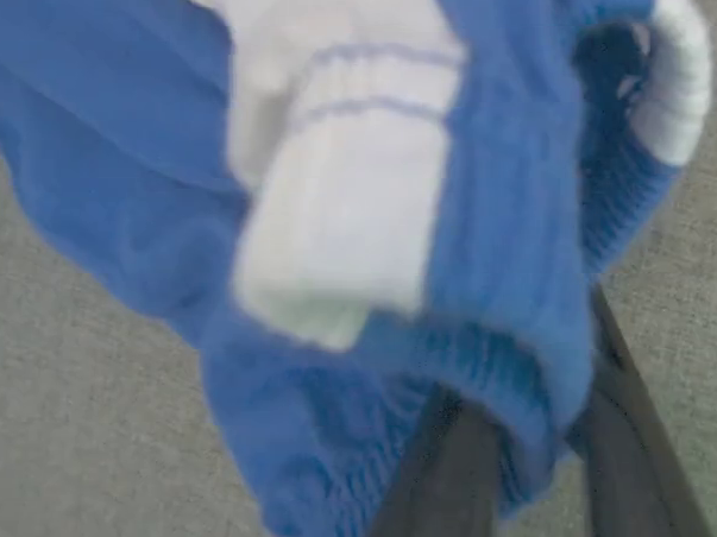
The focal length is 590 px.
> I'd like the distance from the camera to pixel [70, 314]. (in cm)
17.1
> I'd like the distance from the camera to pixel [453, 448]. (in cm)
6.7
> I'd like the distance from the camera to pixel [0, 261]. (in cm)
18.3
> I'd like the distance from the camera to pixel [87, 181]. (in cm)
13.3
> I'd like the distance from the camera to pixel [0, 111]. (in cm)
14.8
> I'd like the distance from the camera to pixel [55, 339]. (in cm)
17.4
